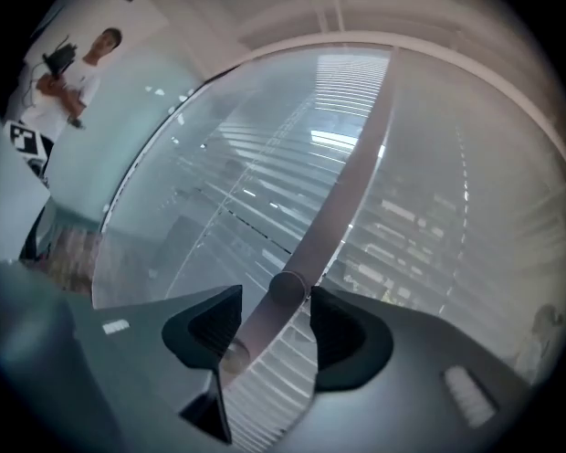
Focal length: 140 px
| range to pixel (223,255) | 185 mm |
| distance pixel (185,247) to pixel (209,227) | 69 mm |
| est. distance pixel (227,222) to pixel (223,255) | 50 mm |
